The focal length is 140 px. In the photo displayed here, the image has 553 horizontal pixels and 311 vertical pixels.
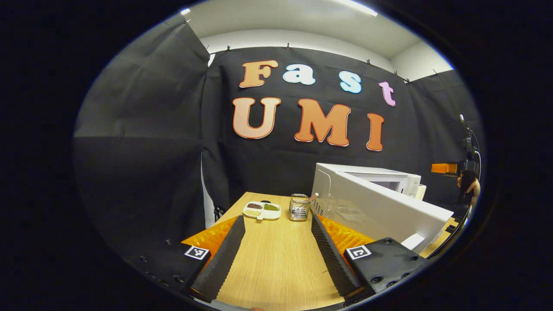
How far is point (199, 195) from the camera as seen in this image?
2.949 ft

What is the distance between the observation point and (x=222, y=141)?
0.958 metres

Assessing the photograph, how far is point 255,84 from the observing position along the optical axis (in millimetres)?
878

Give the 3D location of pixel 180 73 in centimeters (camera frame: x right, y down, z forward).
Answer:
(-61.8, -62.6, 57.0)

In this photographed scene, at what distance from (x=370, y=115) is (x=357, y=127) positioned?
180 mm

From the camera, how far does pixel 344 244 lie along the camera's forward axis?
0.080 metres

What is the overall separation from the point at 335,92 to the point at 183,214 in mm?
1412

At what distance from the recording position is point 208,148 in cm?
96.6

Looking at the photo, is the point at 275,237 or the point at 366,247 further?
the point at 275,237

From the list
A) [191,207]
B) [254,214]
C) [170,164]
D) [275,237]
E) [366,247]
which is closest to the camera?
[366,247]

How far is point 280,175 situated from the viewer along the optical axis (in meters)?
0.910

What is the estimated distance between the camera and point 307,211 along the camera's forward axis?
20.74 inches

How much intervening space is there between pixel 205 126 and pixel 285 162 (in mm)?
676

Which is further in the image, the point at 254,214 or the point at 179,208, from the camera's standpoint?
the point at 179,208

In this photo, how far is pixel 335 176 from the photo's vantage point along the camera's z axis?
0.403 m

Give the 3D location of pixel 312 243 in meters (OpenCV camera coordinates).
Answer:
(0.111, 0.296, 0.335)

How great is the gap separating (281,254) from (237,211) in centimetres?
30.3

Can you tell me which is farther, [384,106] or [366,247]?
[384,106]

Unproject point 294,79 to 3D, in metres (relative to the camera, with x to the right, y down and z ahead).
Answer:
(0.135, -0.654, 0.861)

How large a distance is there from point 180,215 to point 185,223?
8.7 cm

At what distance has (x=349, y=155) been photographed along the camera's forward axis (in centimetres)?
85.4

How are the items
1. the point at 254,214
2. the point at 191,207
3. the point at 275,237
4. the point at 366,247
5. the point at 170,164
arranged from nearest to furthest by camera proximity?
the point at 366,247, the point at 275,237, the point at 254,214, the point at 170,164, the point at 191,207

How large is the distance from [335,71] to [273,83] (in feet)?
1.727
